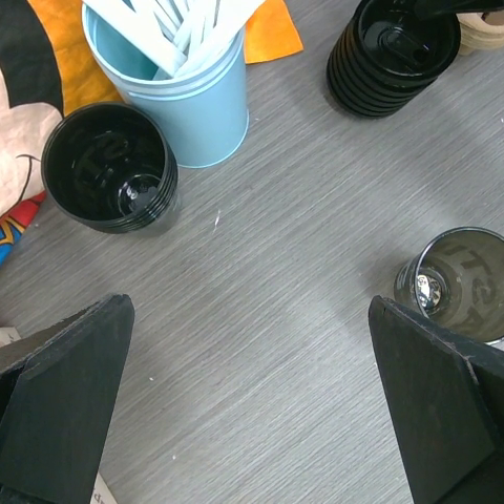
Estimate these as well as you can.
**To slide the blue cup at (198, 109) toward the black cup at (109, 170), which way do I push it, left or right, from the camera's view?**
Left.

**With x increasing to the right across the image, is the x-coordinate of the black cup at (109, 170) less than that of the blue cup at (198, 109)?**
Yes.

